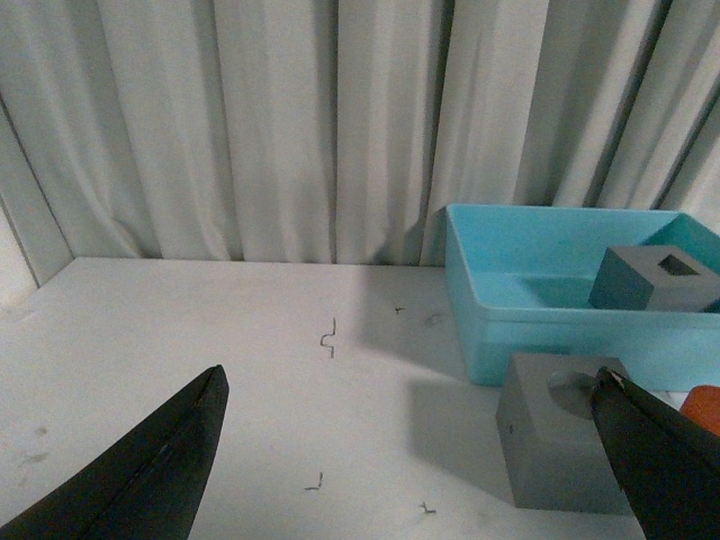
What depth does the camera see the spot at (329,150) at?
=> About 563 millimetres.
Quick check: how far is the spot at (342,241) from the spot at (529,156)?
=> About 269 millimetres.
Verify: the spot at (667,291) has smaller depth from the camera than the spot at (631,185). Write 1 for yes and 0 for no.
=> 1
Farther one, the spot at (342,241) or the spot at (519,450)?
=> The spot at (342,241).
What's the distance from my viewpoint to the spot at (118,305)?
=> About 570 millimetres.
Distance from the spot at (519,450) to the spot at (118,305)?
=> About 496 millimetres.
